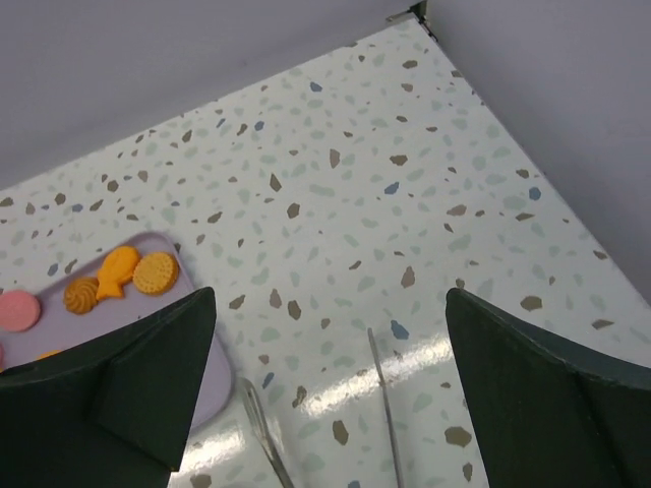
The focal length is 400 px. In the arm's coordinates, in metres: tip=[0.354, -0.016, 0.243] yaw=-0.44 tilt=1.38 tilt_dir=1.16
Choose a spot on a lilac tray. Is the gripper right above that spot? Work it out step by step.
Lilac tray: pixel (59, 329)
Where the gripper would land: (375, 395)
Offset right in the image ≈ -0.328 m
Offset up in the image ≈ 0.070 m
Image right, in the arm's axes = (cos(yaw), sin(yaw)) = (cos(-0.44), sin(-0.44)) = (0.905, -0.426)
Image up, in the arm's axes = (-sin(yaw), cos(yaw)) = (0.426, 0.905)
Move = offset right * image right + offset up * image up = -0.328 * (0.905, -0.426) + 0.070 * (0.426, 0.905) = (-0.267, 0.203) m
New position = tip + move = (0.354, -0.016) + (-0.267, 0.203) = (0.087, 0.187) m
Length of the move = sqrt((-0.267)^2 + 0.203^2) = 0.335 m
Lined up (within 0.02 m)? 0.335 >= 0.02, so no
